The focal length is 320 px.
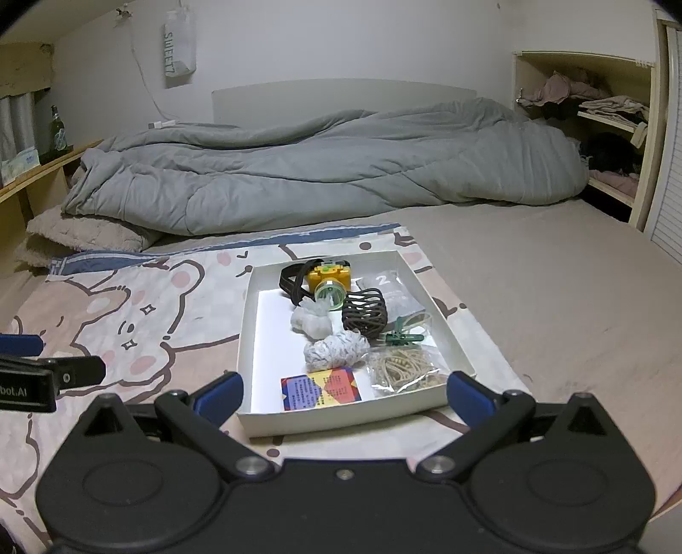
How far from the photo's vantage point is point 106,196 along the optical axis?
25.21 inches

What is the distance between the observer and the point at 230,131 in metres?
0.942

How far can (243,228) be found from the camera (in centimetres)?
79.6

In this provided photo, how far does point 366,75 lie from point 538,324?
1.177 meters

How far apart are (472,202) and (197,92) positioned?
1.152m

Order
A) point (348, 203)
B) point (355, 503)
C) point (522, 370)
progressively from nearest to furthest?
point (355, 503), point (522, 370), point (348, 203)

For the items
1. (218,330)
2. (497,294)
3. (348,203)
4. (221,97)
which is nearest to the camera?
(218,330)

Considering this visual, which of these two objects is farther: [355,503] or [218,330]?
[218,330]

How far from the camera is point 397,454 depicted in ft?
1.012

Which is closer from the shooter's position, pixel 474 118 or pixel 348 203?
pixel 348 203

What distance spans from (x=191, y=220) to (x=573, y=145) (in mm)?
1324

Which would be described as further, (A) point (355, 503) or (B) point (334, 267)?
(B) point (334, 267)

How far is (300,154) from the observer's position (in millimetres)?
855

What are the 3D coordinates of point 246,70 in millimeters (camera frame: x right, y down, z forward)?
(-412, -908, 998)

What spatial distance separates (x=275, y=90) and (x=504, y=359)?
48.94 inches

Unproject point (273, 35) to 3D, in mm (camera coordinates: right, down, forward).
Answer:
(-300, -1042, 927)

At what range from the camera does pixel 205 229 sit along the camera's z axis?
2.563 feet

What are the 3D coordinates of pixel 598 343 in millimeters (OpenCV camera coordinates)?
(432, 82, 422)

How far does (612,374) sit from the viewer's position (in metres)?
0.364

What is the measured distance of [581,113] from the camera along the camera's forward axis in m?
0.843

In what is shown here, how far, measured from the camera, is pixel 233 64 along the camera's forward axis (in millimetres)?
968

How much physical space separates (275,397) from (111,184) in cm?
76.1

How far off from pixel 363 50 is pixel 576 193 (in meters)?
1.017
